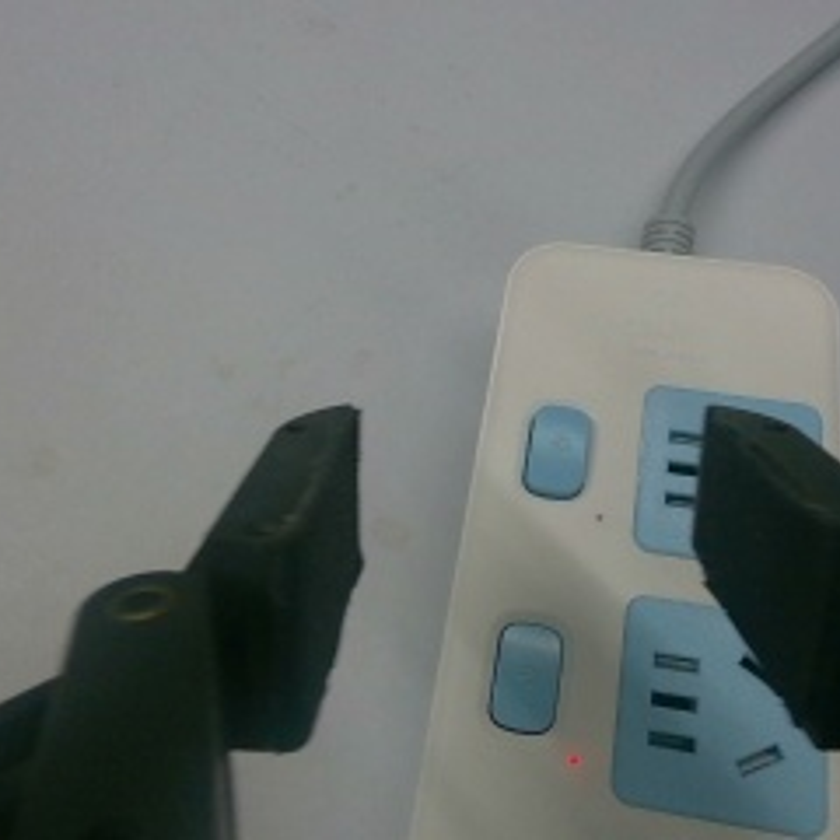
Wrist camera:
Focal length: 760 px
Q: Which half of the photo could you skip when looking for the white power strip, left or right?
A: Left
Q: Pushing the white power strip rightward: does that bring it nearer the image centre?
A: No
